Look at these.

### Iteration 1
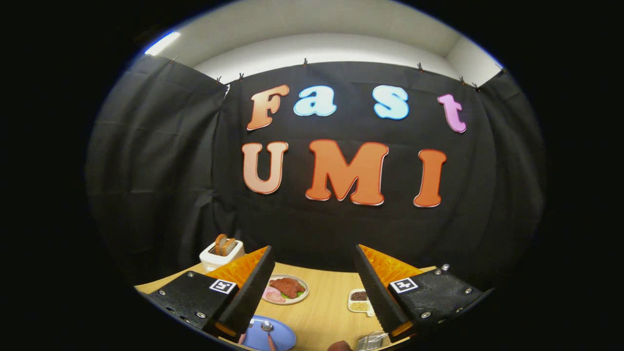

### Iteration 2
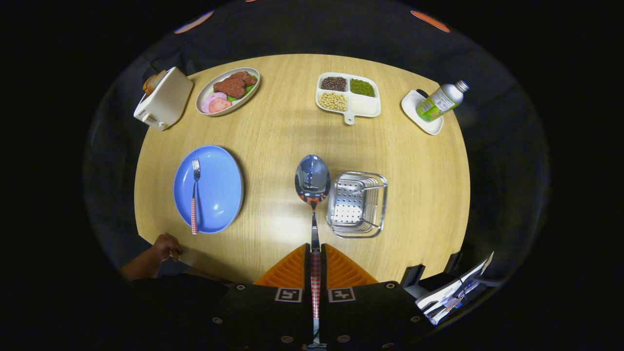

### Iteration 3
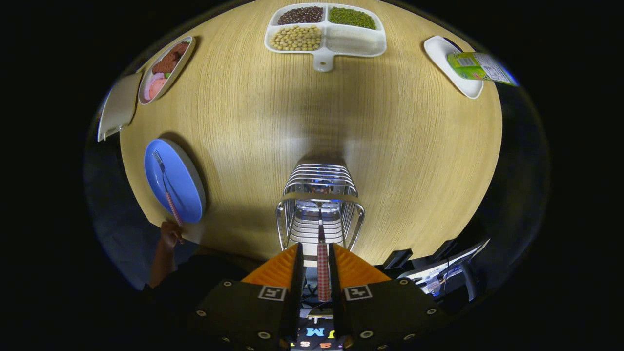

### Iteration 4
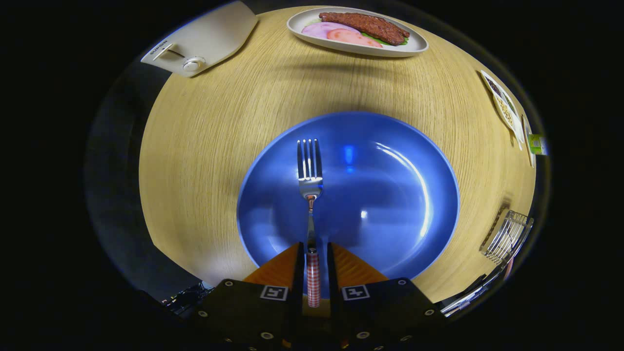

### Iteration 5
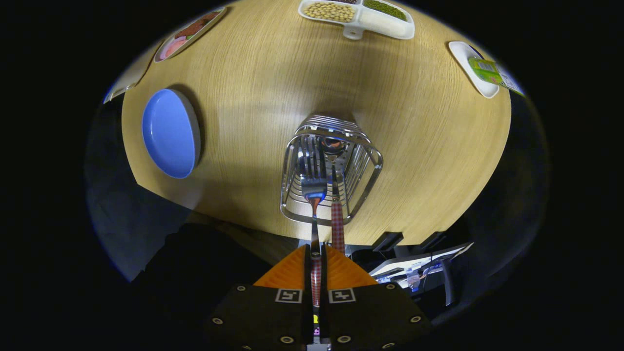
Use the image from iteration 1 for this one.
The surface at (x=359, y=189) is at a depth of 62.3cm.
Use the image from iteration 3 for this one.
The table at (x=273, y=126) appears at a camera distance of 19.5cm.
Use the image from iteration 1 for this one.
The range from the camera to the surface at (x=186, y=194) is 71.5cm.
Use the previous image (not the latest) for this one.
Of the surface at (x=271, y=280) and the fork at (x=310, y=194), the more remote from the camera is the fork at (x=310, y=194).
